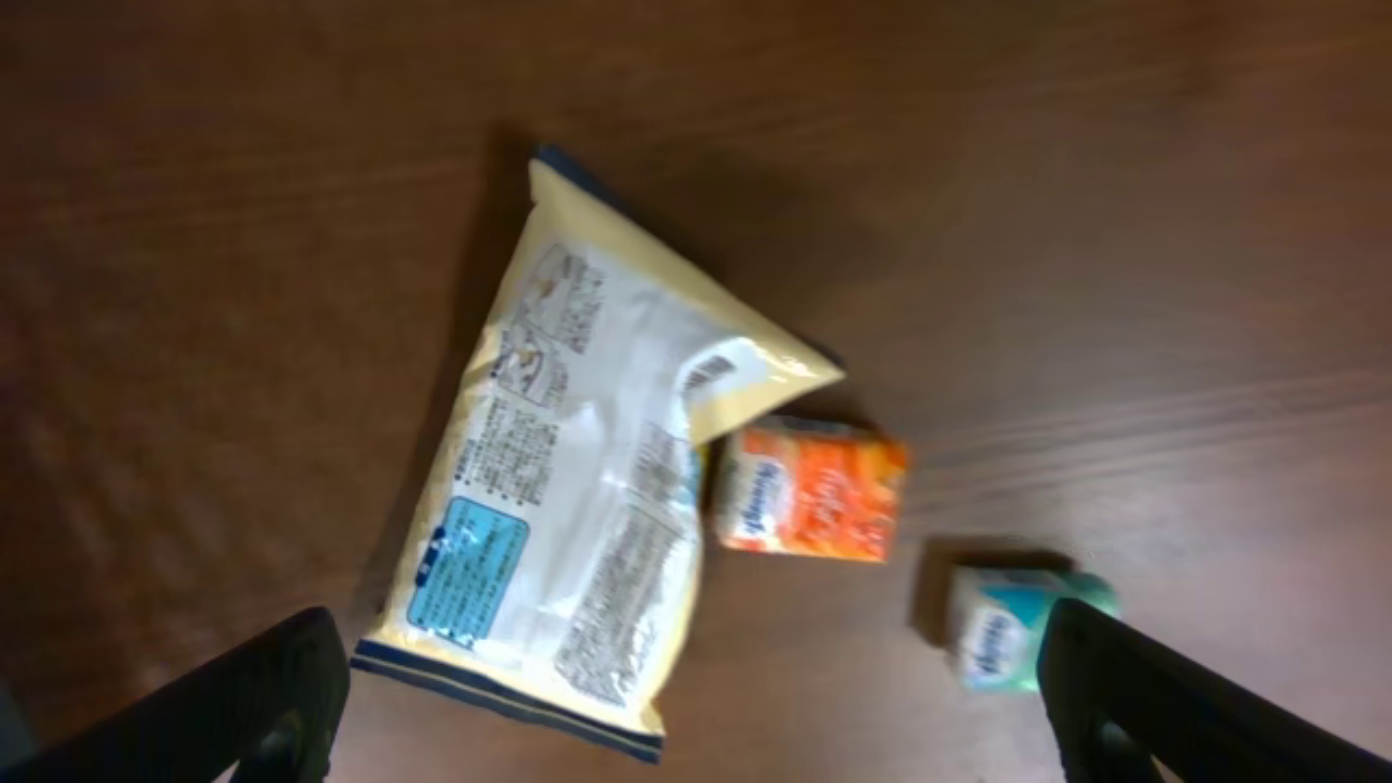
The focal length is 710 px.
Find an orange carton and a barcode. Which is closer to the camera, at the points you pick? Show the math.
Orange carton: pixel (810, 477), depth ~ 29.0 cm
Barcode: pixel (718, 366), depth ~ 24.6 cm
Compare the depths: 24.6 < 29.0
Answer: barcode
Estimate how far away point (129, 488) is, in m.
0.282
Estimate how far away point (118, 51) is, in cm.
24.7
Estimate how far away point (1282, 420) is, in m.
0.345
